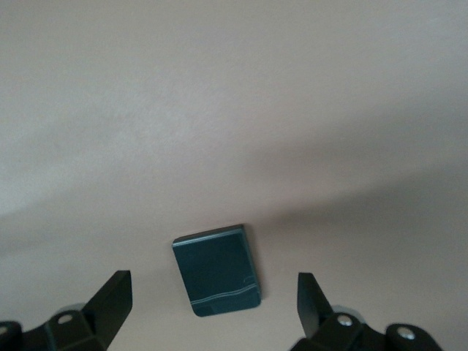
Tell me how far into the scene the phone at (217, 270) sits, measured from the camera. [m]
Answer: Around 0.273 m.
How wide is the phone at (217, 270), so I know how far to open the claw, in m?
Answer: Around 0.071 m.
